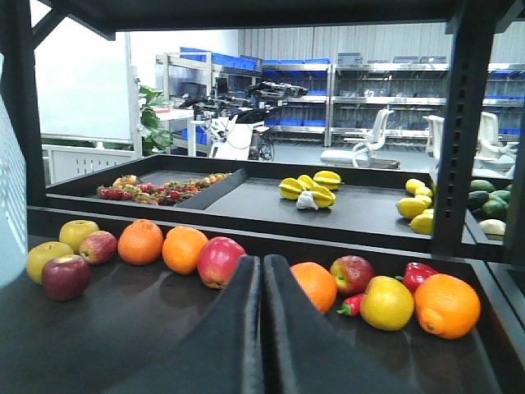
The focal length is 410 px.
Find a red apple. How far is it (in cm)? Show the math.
Pixel: (220, 261)
Edge pixels: (203, 282), (232, 239)
Size in pixels = √((232 - 203)² + (282 - 239)²) = 52 px
Real size ≈ 9.3 cm
Depth = focal length × real size / size in pixels = 410 × 9.3 / 52 = 73.3 cm
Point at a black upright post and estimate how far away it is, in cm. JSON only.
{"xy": [459, 132], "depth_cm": 72.5}
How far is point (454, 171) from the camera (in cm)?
73.9
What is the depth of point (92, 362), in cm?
55.8
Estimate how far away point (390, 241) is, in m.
0.867
